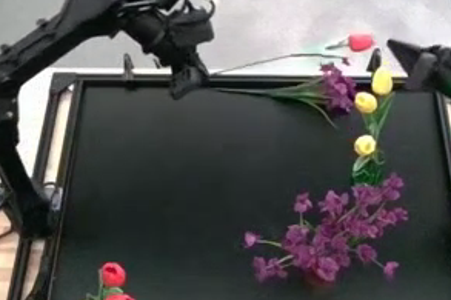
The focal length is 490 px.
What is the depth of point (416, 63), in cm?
68.3
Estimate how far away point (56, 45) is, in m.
0.672
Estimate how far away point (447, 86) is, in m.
0.729
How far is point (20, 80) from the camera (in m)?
0.677
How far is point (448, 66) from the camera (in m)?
0.725
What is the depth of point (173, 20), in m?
0.804
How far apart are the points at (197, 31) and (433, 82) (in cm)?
37.2
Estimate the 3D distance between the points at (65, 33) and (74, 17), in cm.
2.6
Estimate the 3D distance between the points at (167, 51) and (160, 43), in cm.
1.9
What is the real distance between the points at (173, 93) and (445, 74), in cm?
41.8
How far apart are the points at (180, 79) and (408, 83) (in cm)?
34.8
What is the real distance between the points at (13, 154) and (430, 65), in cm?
64.7
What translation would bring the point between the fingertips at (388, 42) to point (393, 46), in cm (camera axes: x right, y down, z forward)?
0.4, 1.0, -1.0
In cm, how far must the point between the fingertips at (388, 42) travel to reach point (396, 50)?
2.3
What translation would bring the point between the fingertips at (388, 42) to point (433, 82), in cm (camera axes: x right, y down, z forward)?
5.3, 7.2, -5.1
